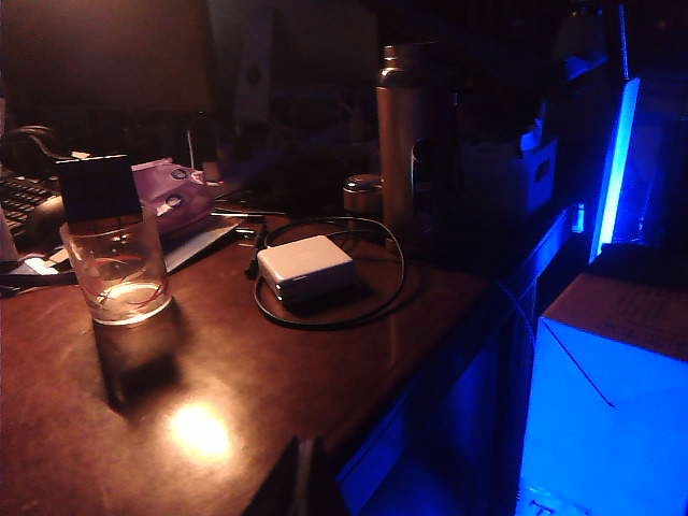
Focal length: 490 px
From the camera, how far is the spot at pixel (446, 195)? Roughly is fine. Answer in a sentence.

The spot at pixel (446, 195) appears at a camera distance of 514 millimetres.

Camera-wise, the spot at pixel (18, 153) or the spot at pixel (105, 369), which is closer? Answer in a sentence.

Comparing the spot at pixel (18, 153) with the spot at pixel (105, 369), the nearer to the camera is the spot at pixel (105, 369).

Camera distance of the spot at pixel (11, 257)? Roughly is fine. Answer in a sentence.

Along the camera's viewing axis, the spot at pixel (11, 257) is 583 millimetres out.

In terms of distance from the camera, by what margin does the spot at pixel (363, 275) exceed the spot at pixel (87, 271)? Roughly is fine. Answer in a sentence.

The extra depth of the spot at pixel (363, 275) over the spot at pixel (87, 271) is 76 millimetres.

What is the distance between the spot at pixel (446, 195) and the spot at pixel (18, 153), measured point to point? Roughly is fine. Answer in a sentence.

Going straight from the spot at pixel (446, 195) to the spot at pixel (18, 153) covers 789 millimetres.

